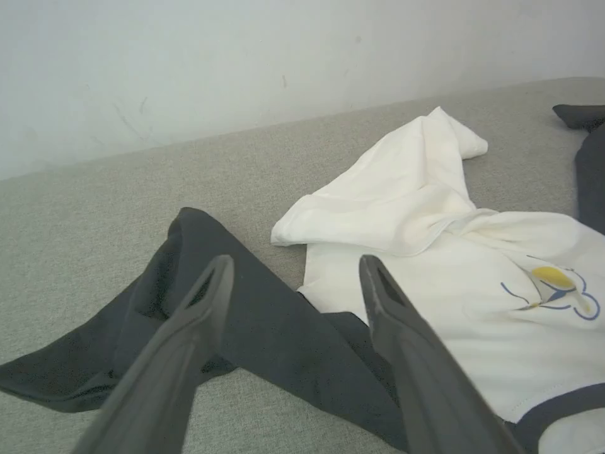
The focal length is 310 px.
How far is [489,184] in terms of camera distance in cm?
30.5

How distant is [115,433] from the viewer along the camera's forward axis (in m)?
0.052

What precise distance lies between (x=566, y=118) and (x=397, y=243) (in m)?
0.325

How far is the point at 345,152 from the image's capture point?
357mm

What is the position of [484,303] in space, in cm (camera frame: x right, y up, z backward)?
(11.5, -4.9, -19.5)

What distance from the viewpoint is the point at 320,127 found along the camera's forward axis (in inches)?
16.00

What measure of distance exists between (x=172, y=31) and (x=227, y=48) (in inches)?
2.96

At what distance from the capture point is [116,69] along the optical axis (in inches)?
17.19

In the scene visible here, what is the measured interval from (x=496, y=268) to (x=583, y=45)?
2.310ft

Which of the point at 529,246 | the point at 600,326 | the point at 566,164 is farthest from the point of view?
the point at 566,164

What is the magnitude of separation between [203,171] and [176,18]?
0.237 meters

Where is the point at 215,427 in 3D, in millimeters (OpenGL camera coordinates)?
(-50, -115, -179)

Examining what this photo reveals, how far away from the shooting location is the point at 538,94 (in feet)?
1.510

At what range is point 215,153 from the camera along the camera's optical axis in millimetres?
373

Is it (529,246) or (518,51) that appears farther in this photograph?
(518,51)

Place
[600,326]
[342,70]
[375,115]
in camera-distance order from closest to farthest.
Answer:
[600,326]
[375,115]
[342,70]

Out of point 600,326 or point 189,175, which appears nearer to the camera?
point 600,326

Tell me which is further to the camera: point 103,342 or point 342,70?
point 342,70

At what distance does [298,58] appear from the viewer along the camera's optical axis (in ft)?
1.587

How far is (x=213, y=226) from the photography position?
23.0cm

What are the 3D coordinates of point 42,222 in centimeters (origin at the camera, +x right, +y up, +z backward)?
(-25.8, 0.5, -30.4)

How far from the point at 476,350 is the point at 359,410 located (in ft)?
0.293
